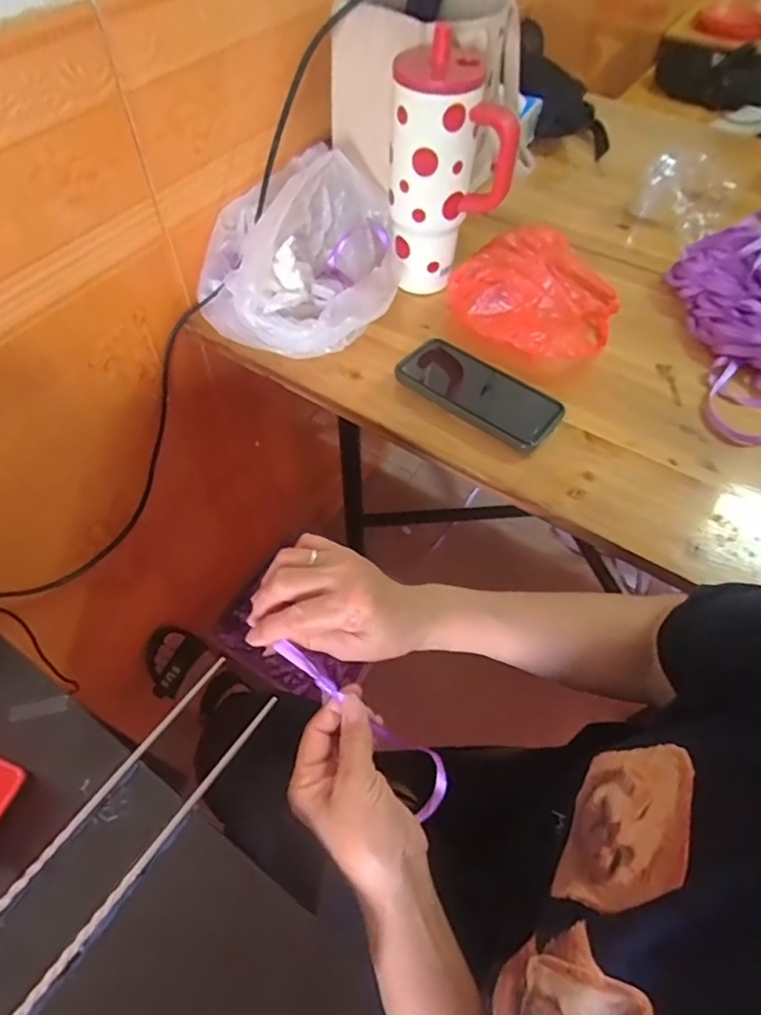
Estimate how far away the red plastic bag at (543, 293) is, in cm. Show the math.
Opposite edges: (447, 295), (618, 296)
Actual span: about 18.9 cm
Span in pixels = sqrt((618 - 447)^2 + (296 - 295)^2) = 171 px
Focal length: about 570 px
Distance from the camera = focal length * actual span / span in pixels = 570 * 18.9 / 171 = 63.0 cm
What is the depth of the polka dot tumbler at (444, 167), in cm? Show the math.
Opposite edges: (445, 22), (436, 293)
Actual span: about 27.4 cm
Span in pixels = sqrt((445 - 436)^2 + (293 - 22)^2) = 271 px
Distance from the camera = focal length * actual span / span in pixels = 570 * 27.4 / 271 = 57.6 cm
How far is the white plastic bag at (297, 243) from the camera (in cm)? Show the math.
Opposite edges: (313, 145), (313, 358)
Actual span: about 23.0 cm
Span in pixels = 358 - 145 = 213 px
Distance from the camera = focal length * actual span / span in pixels = 570 * 23.0 / 213 = 61.5 cm
